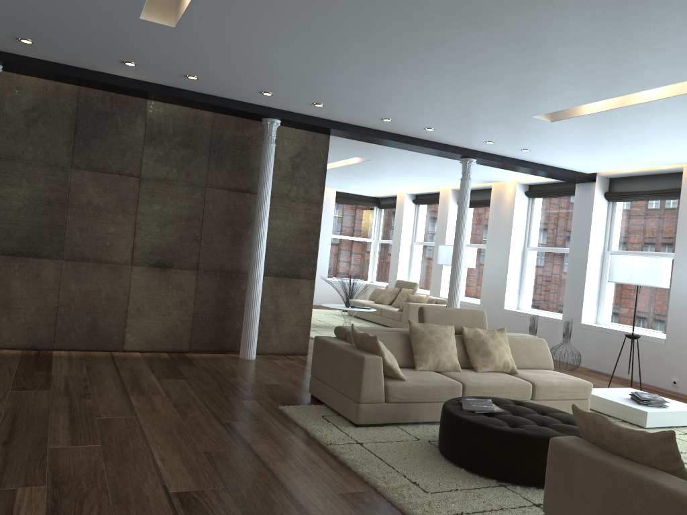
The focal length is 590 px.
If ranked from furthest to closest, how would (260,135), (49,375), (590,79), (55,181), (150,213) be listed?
(260,135) > (150,213) > (55,181) > (49,375) > (590,79)

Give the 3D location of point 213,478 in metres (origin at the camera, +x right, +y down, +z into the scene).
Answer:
(-0.75, 1.28, 3.45)

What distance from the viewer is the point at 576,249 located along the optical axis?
951 cm

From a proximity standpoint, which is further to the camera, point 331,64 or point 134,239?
point 134,239

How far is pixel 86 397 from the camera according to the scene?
482cm

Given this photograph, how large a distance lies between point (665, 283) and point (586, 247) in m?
2.25

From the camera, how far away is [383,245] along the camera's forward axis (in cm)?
1584

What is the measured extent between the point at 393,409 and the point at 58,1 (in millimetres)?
4000

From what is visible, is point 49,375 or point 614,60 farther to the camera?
point 49,375

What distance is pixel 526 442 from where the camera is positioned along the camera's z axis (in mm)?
3748

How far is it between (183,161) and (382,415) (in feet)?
12.9

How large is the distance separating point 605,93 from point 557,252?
5.49 metres

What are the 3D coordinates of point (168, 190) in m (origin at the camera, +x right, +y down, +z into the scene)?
(-2.04, -0.78, 6.93)

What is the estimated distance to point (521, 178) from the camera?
405 inches

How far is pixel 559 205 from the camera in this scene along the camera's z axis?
10424 millimetres

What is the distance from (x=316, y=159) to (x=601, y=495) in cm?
581

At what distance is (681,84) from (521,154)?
3.24 m

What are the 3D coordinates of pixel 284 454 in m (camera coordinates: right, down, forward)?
(-0.39, 1.31, 3.96)

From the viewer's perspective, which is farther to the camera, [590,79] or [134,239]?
[134,239]

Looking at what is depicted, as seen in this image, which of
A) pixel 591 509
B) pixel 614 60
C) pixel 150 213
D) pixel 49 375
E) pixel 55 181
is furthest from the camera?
pixel 150 213

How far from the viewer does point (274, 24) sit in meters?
4.36

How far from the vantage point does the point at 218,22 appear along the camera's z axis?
444 cm

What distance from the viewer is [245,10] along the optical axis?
4.16m
